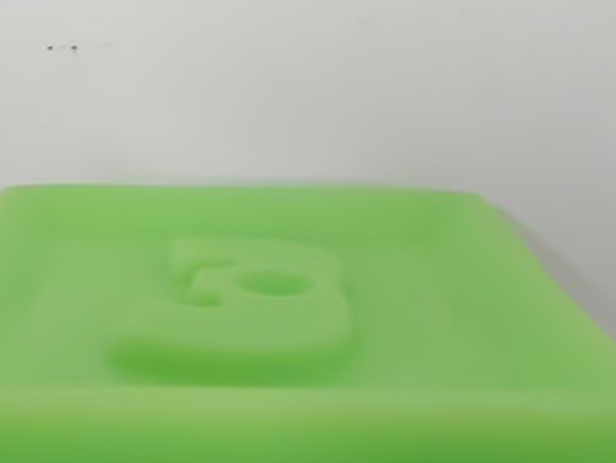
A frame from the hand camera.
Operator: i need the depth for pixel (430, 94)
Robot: 11.4 centimetres
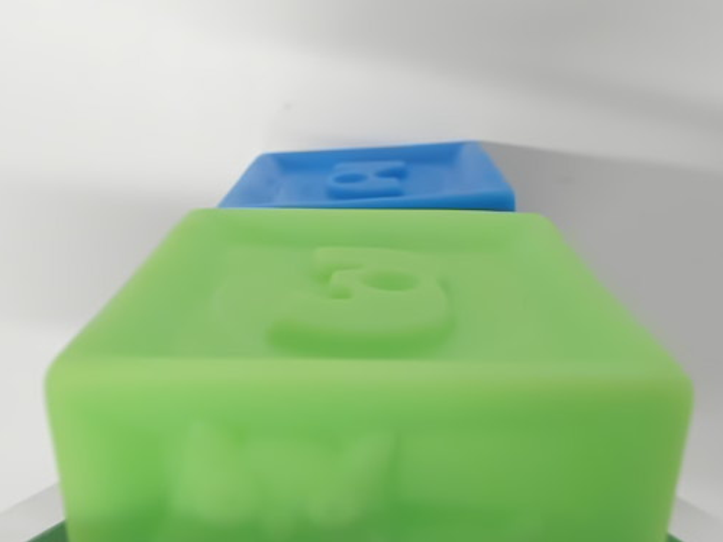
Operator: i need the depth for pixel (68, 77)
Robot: 17.5 centimetres
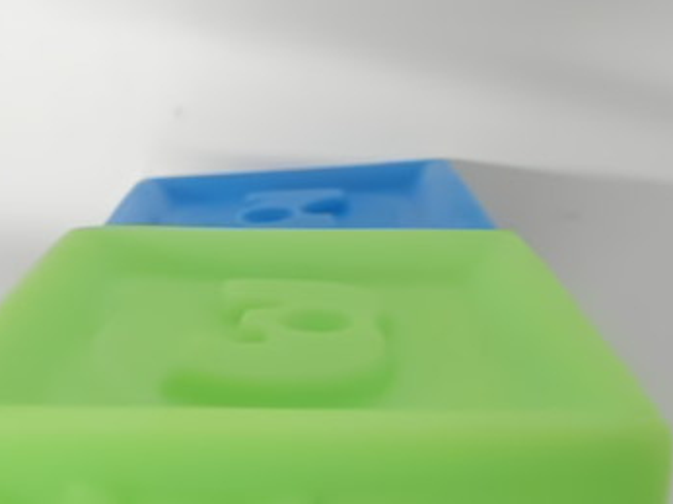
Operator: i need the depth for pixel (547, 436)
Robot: 6.9 centimetres
